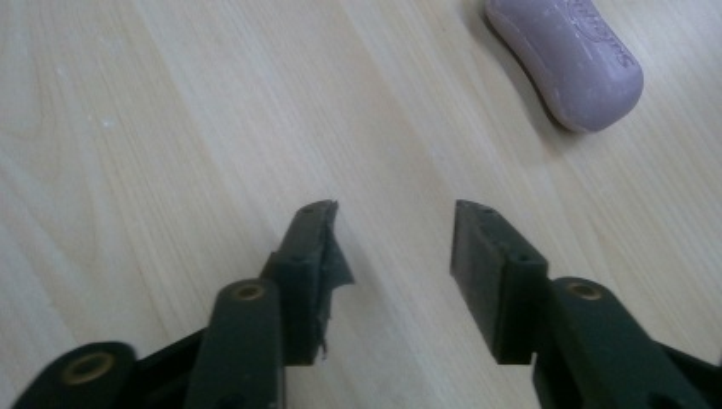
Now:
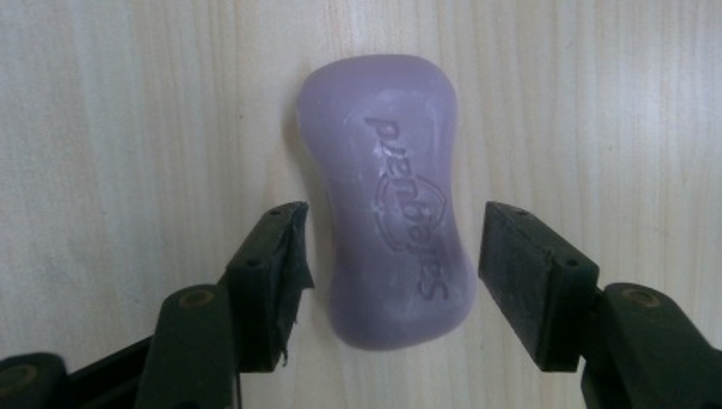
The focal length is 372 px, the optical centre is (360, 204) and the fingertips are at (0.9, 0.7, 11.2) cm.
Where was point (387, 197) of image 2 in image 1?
[575, 14]
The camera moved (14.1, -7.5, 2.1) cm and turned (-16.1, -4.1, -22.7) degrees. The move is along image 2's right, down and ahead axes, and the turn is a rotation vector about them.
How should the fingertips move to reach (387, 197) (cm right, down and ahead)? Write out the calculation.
Same point in image 1: (575, 14)
Lens distortion: small
Without the rotation = (575, 14) rotated by (16.1, 4.1, 22.7) degrees = (750, -19)
Parallax in x = 750 - 387 = 363 px
Pixels from centre = 750 - 360 = 390 px
Depth = (focal length * move right - pixels from centre * move ahead) / parallax = (372 * 14.1 - 390 * 2.1) / 363 = (5245.2 - 819) / 363 = 4426.2 / 363 = 12.2 cm
Right of the camera = (x - centre x) * depth / focal length = (387 - 360) * 12.2 / 372 = 0.9 cm
Down from the camera = (y - centre y) * depth / focal length = (197 - 204) * 12.2 / 372 = -0.2 cm
From the fingertips = (right, down, depth) - fingertips = (0.9, -0.2, 12.2) - (0.9, 0.7, 11.2) = (0.0, -0.9, 1.0) cm
Is that point where the fingertips would close? maybe
